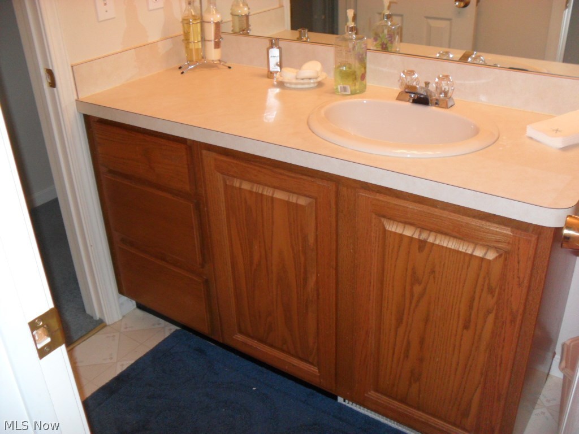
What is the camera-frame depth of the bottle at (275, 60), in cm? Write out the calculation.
Edge pixels: (274, 38), (274, 78)
Actual size across the view ≈ 12.9 cm
Apparent size = 78 - 38 = 40 px
Focal length ≈ 580 px
Distance from the camera = focal length · actual size / apparent size = 580 · 12.9 / 40 = 187.1 cm
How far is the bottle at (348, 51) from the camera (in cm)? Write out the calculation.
Edge pixels: (351, 8), (349, 94)
Actual size across the view ≈ 24.6 cm
Apparent size = √((351 - 349)² + (94 - 8)²) = 86 px
Distance from the camera = focal length · actual size / apparent size = 580 · 24.6 / 86 = 165.9 cm
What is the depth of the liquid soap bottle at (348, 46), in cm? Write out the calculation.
Edge pixels: (350, 9), (350, 95)
Actual size across the view ≈ 24.6 cm
Apparent size = 95 - 9 = 86 px
Distance from the camera = focal length · actual size / apparent size = 580 · 24.6 / 86 = 165.9 cm
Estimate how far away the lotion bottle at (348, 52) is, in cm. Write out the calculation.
Edge pixels: (350, 9), (350, 95)
Actual size across the view ≈ 24.6 cm
Apparent size = 95 - 9 = 86 px
Distance from the camera = focal length · actual size / apparent size = 580 · 24.6 / 86 = 165.9 cm
